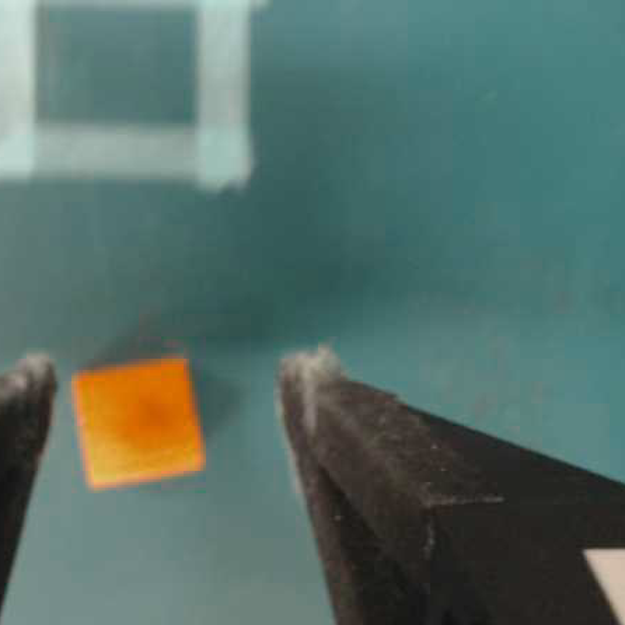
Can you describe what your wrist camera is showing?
Two dark gripper fingers are open on either side of an orange block on a teal surface, with a pale tape outline near the top left.
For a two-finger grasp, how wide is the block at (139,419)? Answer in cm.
2.7 cm
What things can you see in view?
Orange block, pale tape outline, teal surface, dark gripper fingers
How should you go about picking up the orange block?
Line the fingers up with two opposite sides of it, then close gently.
